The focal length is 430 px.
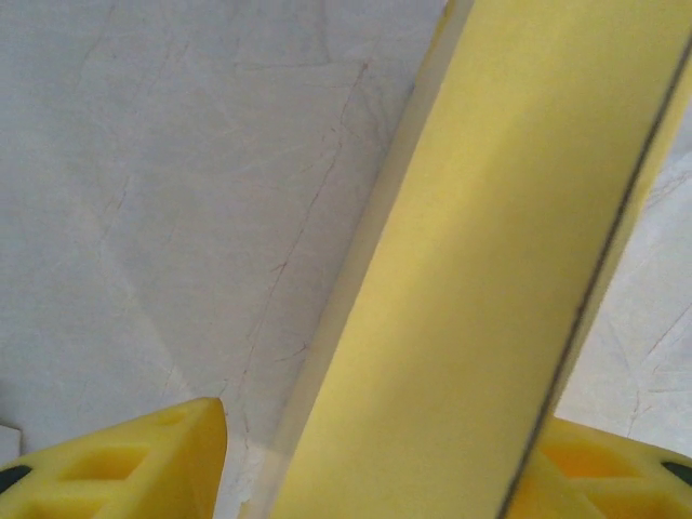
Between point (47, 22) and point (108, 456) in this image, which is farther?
point (47, 22)

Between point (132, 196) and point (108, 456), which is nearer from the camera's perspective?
point (108, 456)

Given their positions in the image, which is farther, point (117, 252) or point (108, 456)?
point (117, 252)

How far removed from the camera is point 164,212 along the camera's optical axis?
0.634 feet

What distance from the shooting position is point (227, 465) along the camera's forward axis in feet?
0.661

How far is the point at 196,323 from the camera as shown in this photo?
0.646 feet

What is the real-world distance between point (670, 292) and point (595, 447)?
6.58 inches

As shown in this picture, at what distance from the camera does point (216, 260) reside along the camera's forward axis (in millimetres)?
195

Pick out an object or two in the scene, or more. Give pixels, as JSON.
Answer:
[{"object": "long yellow box panel", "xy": [508, 270]}]

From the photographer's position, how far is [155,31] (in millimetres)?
187

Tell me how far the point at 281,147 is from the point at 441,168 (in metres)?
0.139

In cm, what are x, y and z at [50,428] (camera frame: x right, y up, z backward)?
(-13.9, -8.0, -20.1)

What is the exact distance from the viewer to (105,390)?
0.654 ft

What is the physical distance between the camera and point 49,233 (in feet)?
0.637

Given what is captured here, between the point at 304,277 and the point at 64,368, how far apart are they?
0.400 ft

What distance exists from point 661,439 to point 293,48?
0.817 feet

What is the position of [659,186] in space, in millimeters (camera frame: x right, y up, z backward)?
(145, 34, -191)

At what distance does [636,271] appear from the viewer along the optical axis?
0.634 feet
